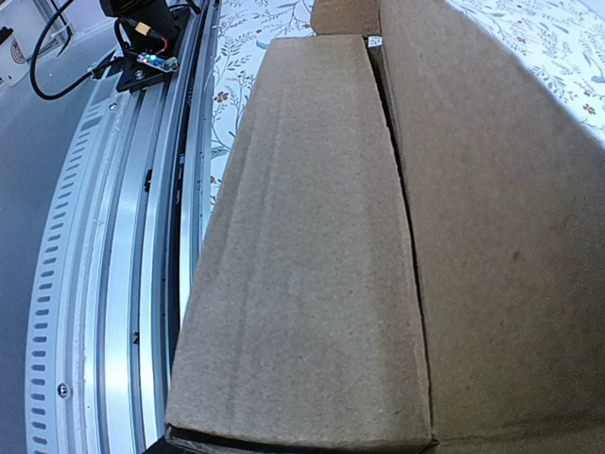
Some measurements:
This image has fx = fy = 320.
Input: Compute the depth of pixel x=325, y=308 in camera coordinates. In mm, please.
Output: 64 millimeters.
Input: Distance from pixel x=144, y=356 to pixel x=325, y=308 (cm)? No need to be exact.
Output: 16 centimeters.
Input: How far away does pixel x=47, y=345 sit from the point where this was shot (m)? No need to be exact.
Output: 0.18 meters.
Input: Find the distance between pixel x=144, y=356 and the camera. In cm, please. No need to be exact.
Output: 17 centimeters.
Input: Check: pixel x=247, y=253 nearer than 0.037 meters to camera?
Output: No.
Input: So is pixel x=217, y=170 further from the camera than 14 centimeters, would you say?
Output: Yes.
